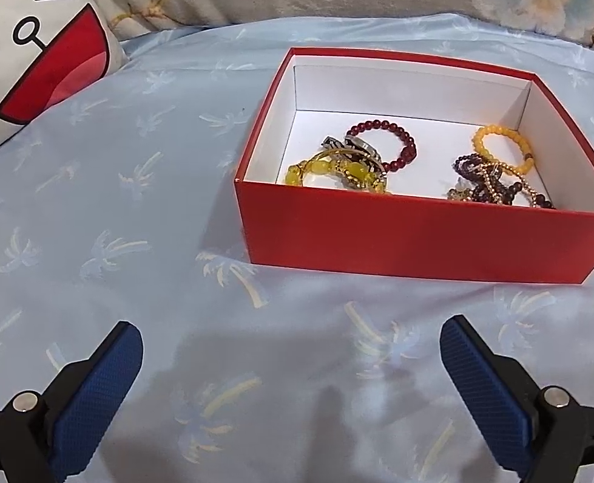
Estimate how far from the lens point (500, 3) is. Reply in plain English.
The camera is 0.374 m from point (500, 3).
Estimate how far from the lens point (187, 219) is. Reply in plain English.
The camera is 0.250 m from point (187, 219).
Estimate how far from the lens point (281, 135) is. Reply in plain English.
The camera is 0.283 m from point (281, 135).
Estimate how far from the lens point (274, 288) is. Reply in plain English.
The camera is 0.213 m from point (274, 288).
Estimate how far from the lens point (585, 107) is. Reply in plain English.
The camera is 0.319 m from point (585, 107).
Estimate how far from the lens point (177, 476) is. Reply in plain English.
The camera is 0.143 m from point (177, 476).
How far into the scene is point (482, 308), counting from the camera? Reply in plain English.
That's 0.196 m.
